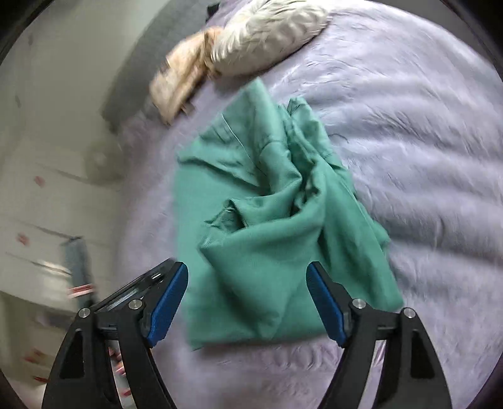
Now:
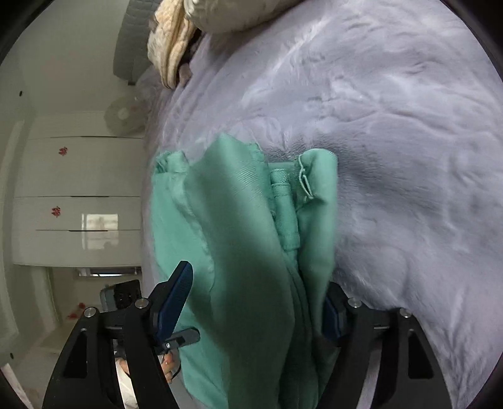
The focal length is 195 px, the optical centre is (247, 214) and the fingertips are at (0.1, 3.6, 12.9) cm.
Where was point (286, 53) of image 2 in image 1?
[279, 80]
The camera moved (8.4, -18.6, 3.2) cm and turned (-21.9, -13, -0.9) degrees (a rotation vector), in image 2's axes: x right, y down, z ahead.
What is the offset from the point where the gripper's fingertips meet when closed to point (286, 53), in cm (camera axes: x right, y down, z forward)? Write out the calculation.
In image 1: (279, 80)
Lens distortion: too large to triangulate
Depth ≈ 13.0 cm
Right of the camera ≈ 3.6 cm
Down from the camera ≈ -14.8 cm
From the fingertips = (right, down, depth) − fingertips = (3.6, -14.8, 13.0) − (0.1, 3.6, 12.9) = (3.5, -18.4, 0.1) cm
Would closing now pinch that exact spot? no
